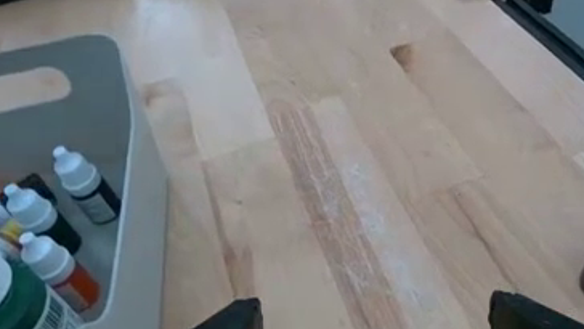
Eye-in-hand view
Find out if the spot at [525, 167] is farther than 20 in from the camera -> No.
Find out if the spot at [198, 260] is farther than 22 in from the camera -> No.
Find out if the spot at [570, 291] is farther than 20 in from the camera -> No.
